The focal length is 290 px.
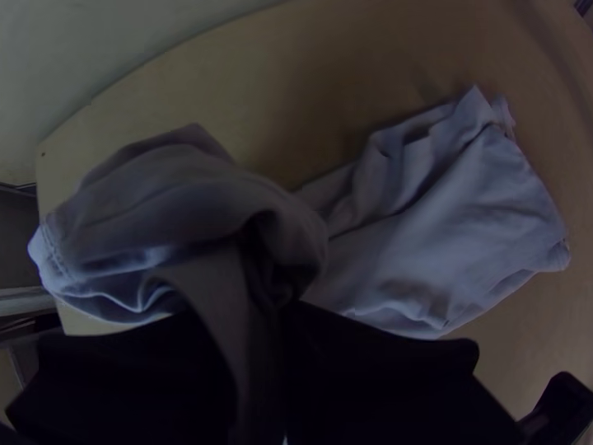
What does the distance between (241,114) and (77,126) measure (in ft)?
0.839

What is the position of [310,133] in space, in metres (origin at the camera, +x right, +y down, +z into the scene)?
(0.015, -0.087, 0.269)

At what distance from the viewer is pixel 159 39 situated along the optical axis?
274 millimetres

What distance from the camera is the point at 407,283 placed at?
23.5cm

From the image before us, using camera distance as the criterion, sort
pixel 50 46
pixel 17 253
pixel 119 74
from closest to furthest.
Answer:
pixel 50 46, pixel 119 74, pixel 17 253

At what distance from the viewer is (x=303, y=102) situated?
0.273m

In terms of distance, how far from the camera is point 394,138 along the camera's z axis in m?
0.256

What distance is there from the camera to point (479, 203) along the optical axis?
0.770 feet

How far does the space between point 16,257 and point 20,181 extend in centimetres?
15.6

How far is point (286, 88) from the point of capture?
27.7 cm

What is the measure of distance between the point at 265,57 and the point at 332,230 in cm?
20.8

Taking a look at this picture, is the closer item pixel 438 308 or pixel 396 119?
pixel 438 308

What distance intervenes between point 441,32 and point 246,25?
254mm

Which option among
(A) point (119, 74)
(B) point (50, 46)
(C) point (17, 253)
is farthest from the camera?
(C) point (17, 253)

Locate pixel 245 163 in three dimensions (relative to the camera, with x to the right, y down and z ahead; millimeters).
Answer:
(-48, -58, 270)

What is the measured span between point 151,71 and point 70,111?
0.150 meters

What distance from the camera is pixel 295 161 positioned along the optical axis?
266 mm

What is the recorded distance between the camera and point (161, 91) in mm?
291

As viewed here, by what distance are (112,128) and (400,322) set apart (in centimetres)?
39.2

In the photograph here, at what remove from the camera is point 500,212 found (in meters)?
0.230

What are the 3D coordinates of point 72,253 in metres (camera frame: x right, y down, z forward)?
(-0.074, 0.010, 0.074)

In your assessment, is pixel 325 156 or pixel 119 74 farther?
pixel 119 74

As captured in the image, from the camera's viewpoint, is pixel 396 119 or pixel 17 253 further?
pixel 17 253
